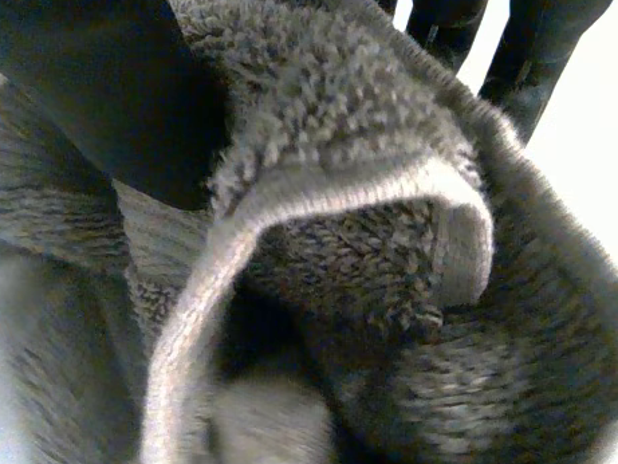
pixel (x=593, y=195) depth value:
0.620 m
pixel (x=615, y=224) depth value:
0.612 m
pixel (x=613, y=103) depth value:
0.590 m
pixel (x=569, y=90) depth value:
0.612 m
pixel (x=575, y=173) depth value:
0.626 m
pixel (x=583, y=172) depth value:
0.621 m
